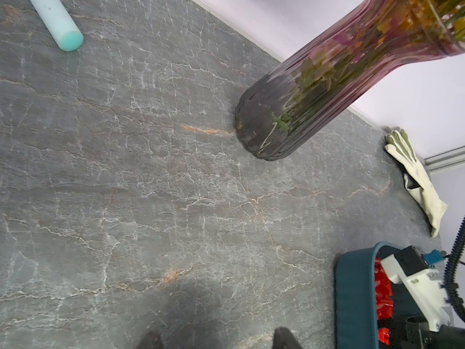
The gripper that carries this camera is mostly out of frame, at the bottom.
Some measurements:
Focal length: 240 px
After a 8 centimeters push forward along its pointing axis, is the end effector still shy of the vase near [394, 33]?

yep

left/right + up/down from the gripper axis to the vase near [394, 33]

It's 0.140 meters right and 0.117 meters up in the gripper's frame.

